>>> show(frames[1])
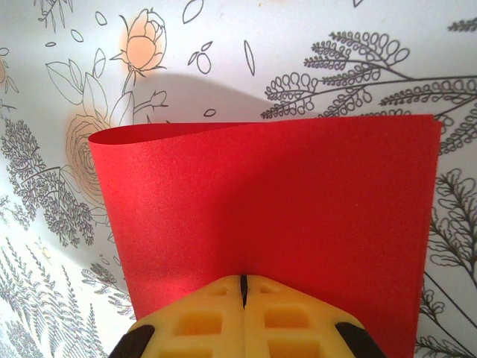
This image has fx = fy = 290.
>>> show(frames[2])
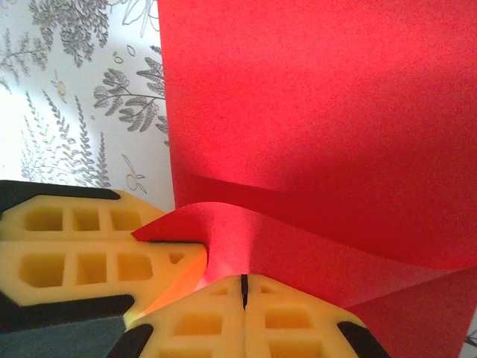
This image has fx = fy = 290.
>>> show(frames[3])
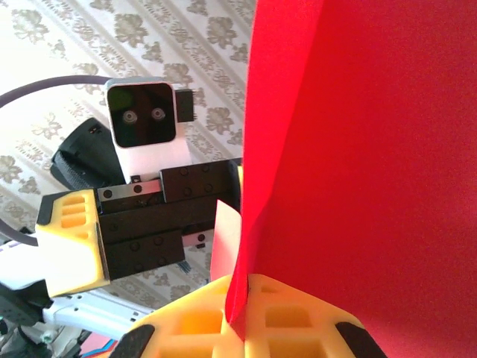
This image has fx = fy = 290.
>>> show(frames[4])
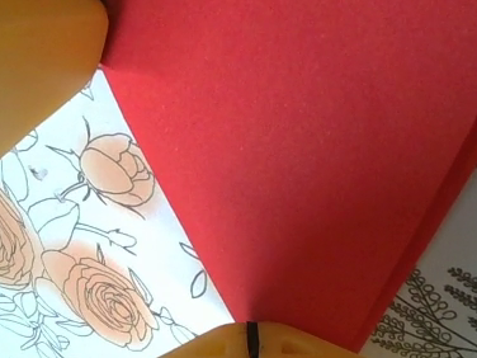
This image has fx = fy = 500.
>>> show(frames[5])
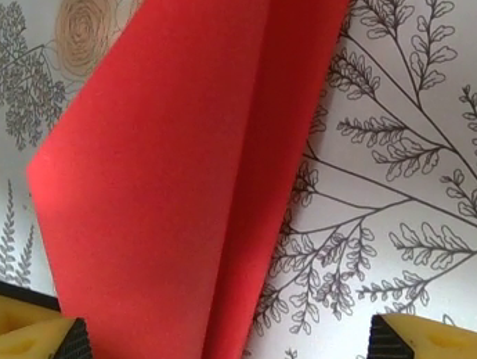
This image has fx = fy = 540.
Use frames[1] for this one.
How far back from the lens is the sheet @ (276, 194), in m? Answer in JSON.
{"estimate_m": 0.075}
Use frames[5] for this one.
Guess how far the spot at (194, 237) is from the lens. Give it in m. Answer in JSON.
{"estimate_m": 0.115}
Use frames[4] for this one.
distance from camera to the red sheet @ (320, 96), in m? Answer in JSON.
{"estimate_m": 0.070}
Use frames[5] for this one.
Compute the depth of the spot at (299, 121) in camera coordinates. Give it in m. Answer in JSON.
{"estimate_m": 0.137}
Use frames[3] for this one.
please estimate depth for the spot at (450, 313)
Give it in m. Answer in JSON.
{"estimate_m": 0.147}
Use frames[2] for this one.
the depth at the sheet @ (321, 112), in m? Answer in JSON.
{"estimate_m": 0.073}
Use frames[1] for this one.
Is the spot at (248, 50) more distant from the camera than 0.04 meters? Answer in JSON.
{"estimate": true}
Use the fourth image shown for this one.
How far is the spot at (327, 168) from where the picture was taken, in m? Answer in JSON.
{"estimate_m": 0.075}
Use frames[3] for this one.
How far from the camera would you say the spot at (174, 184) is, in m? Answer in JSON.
{"estimate_m": 0.205}
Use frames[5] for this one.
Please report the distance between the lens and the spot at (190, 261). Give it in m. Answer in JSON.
{"estimate_m": 0.118}
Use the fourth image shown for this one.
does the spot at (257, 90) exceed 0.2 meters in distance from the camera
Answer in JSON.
{"estimate": false}
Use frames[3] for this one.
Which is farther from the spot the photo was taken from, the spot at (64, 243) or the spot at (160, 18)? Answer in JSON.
{"estimate": "spot at (160, 18)"}
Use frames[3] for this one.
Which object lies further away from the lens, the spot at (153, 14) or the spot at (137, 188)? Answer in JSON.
{"estimate": "spot at (153, 14)"}
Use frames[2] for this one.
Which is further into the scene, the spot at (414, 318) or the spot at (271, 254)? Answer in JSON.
{"estimate": "spot at (271, 254)"}
